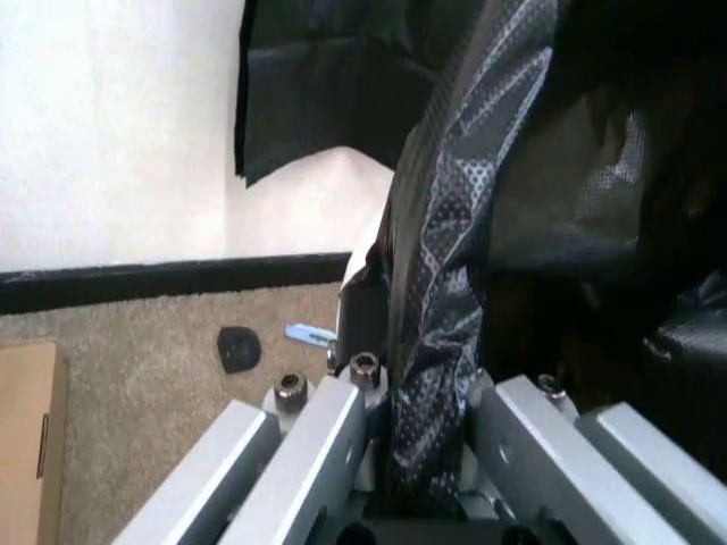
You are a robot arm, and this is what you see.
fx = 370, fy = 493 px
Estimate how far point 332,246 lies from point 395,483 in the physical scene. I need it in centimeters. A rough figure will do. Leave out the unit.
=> 56
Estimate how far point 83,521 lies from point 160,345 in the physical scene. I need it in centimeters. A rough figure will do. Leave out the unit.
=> 18
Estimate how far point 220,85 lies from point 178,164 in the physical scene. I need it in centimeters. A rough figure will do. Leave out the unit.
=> 9
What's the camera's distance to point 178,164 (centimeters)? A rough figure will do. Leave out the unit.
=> 45
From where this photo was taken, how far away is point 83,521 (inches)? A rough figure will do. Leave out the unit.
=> 15
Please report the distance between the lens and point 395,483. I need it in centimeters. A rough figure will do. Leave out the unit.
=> 9
